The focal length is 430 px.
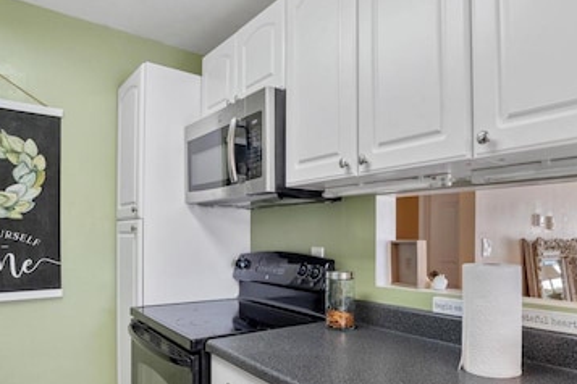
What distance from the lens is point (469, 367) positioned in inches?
43.4

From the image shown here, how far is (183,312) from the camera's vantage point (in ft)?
6.63

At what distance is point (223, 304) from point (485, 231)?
1359mm

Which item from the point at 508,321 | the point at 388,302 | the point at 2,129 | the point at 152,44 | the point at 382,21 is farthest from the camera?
the point at 152,44

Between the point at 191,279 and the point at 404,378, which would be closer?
the point at 404,378

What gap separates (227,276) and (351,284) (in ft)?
3.27

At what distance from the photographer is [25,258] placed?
2240 millimetres

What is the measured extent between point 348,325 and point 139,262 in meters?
1.15

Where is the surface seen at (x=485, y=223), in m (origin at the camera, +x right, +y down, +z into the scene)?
(0.81, 0.13, 1.71)

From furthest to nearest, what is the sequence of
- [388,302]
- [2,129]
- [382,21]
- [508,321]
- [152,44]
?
[152,44]
[2,129]
[388,302]
[382,21]
[508,321]

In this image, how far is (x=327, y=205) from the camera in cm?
202

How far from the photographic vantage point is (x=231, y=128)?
1858 mm

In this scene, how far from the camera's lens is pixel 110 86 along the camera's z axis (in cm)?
259

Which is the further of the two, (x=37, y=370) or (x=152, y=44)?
(x=152, y=44)

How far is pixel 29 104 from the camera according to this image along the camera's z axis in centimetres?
233

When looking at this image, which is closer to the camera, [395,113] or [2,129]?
[395,113]

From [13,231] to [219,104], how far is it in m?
1.22

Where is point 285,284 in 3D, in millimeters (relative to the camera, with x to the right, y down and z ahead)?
(-13, 459, 2076)

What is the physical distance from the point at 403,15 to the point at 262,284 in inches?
59.0

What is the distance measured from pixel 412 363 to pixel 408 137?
0.66 m

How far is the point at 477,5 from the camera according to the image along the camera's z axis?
3.47 ft

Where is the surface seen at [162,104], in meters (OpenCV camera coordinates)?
(-0.66, -0.45, 2.33)

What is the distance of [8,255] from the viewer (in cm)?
220
